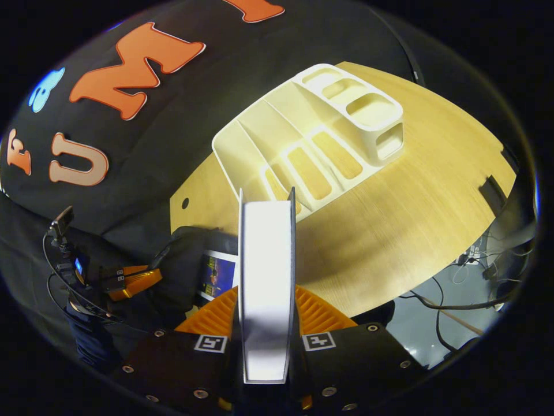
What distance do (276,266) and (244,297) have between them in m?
0.032

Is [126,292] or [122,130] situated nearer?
[126,292]

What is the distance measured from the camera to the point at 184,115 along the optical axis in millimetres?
499

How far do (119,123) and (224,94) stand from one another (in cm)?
37.6

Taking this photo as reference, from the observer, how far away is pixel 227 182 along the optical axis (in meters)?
0.588

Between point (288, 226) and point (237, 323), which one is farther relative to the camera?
point (288, 226)

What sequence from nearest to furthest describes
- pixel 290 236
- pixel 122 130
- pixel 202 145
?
pixel 290 236 < pixel 122 130 < pixel 202 145

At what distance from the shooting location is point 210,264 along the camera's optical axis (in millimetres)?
438

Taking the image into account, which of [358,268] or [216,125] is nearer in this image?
[358,268]

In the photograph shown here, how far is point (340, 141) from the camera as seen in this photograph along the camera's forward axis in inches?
15.51

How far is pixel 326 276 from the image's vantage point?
0.319m

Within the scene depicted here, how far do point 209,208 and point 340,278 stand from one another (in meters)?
0.485

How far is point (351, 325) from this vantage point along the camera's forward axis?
76mm

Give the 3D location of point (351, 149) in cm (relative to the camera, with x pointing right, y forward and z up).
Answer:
(16.5, 36.9, 14.6)

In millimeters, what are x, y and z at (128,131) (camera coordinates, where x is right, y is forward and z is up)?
(-497, 432, 308)

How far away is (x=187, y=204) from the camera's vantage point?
2.346 ft

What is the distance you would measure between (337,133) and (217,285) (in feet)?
1.643

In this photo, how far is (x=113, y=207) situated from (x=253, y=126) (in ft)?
2.901

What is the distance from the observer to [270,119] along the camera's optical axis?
14.54 inches

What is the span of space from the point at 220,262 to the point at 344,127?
433 mm

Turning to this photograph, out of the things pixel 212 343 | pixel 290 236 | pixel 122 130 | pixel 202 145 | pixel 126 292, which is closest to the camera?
pixel 212 343

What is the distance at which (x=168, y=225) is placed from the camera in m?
0.994

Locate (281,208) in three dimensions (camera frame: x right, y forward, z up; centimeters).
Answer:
(0.3, 12.7, -0.1)
